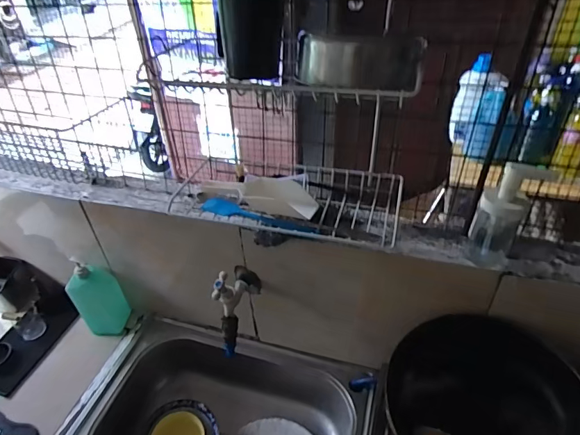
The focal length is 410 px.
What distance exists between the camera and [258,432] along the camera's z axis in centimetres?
95.5

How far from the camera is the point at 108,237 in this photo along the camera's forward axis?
0.927m

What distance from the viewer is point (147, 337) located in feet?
3.244

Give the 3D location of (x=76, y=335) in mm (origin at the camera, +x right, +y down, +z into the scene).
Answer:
(-558, 307, 1020)

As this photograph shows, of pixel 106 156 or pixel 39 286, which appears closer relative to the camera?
pixel 106 156

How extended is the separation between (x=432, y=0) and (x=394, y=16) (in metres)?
0.048

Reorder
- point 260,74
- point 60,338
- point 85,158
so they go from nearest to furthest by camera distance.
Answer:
point 260,74, point 85,158, point 60,338

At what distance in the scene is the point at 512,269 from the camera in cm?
65.0

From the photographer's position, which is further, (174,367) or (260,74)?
(174,367)

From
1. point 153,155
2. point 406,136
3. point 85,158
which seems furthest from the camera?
point 153,155

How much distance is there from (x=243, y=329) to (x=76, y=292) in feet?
1.340

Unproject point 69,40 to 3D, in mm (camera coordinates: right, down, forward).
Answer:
(-407, -326, 720)

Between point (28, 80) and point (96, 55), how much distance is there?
203 mm

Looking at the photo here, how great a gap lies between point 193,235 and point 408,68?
843 mm

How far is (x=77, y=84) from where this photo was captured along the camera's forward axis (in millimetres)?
782

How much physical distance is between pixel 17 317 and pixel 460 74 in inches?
46.17

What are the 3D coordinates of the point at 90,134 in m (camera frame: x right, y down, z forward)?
(-0.355, -0.148, 0.699)

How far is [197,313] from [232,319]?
28.2 cm

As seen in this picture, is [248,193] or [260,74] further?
[248,193]

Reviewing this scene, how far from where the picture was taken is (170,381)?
1.030m

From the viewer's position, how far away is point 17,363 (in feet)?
3.174

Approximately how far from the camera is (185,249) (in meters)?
1.175

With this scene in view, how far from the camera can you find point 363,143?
0.675 m
